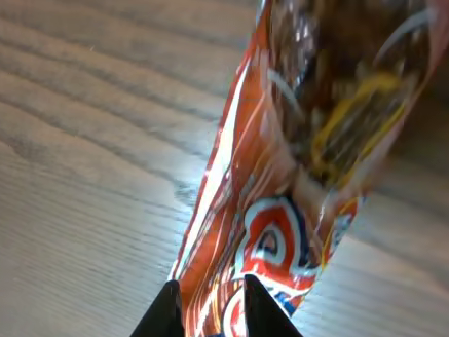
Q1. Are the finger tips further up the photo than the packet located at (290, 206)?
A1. no

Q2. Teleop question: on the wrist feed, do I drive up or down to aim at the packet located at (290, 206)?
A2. up

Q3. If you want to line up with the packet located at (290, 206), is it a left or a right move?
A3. right

